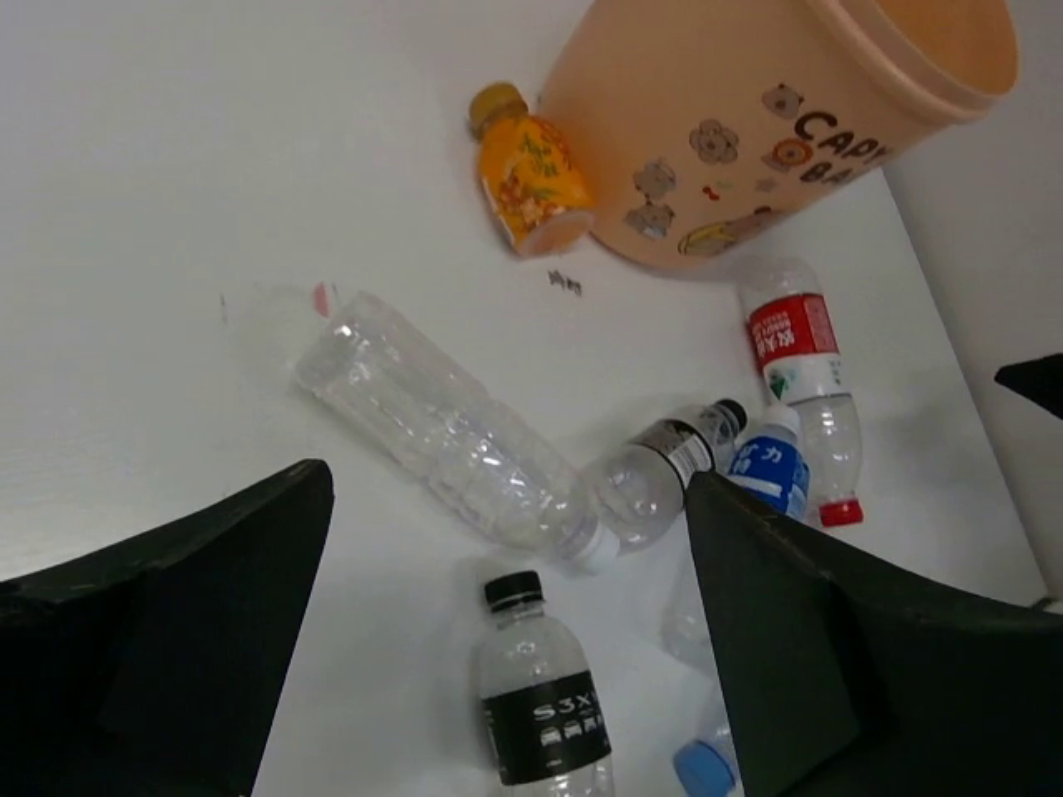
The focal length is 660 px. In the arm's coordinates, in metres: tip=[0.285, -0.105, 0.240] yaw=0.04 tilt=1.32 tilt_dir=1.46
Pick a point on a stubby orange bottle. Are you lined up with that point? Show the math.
Stubby orange bottle: at (537, 191)
Where the gripper would land if lowered vertically: (294, 582)
Offset right in the picture ≈ 0.103 m
Offset up in the picture ≈ 0.249 m
Picture right, in the arm's axes = (cos(yaw), sin(yaw)) = (cos(0.04), sin(0.04)) = (0.999, 0.040)
Picture up, in the arm's axes = (-sin(yaw), cos(yaw)) = (-0.040, 0.999)
Move = offset right × picture right + offset up × picture up = 0.103 × (0.999, 0.040) + 0.249 × (-0.040, 0.999) = (0.093, 0.253) m
Goal = tip + move = (0.285, -0.105) + (0.093, 0.253) = (0.378, 0.148) m
Length of the move = √(0.093² + 0.253²) = 0.270 m
Lined up (within 0.02 m)? 0.270 ≥ 0.02, so no
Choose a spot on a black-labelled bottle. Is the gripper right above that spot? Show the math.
Black-labelled bottle: at (543, 718)
Where the gripper would land if lowered vertically: (294, 582)
Offset right in the picture ≈ 0.117 m
Offset up in the picture ≈ -0.061 m
Picture right, in the arm's axes = (cos(yaw), sin(yaw)) = (cos(0.04), sin(0.04)) = (0.999, 0.040)
Picture up, in the arm's axes = (-sin(yaw), cos(yaw)) = (-0.040, 0.999)
Move = offset right × picture right + offset up × picture up = 0.117 × (0.999, 0.040) + (-0.061) × (-0.040, 0.999) = (0.119, -0.056) m
Goal = tip + move = (0.285, -0.105) + (0.119, -0.056) = (0.404, -0.161) m
Length of the move = √(0.119² + (-0.056)²) = 0.132 m
Lined up (within 0.02 m)? 0.132 ≥ 0.02, so no
